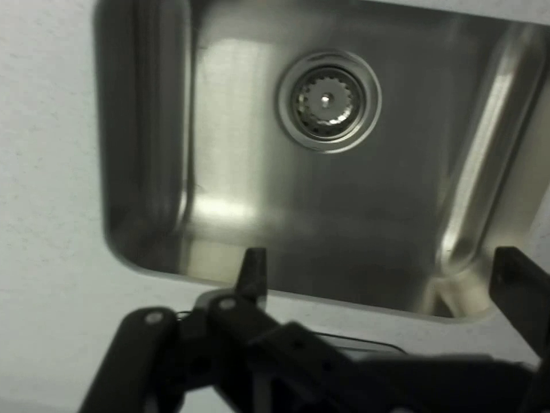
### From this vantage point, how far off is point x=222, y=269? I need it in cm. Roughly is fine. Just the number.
48

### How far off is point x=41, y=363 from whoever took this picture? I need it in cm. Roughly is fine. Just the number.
49

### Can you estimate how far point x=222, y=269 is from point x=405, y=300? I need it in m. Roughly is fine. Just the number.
0.21

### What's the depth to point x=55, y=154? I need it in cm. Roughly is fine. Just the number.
38

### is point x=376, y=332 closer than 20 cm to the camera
no

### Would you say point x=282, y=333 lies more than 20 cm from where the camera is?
no

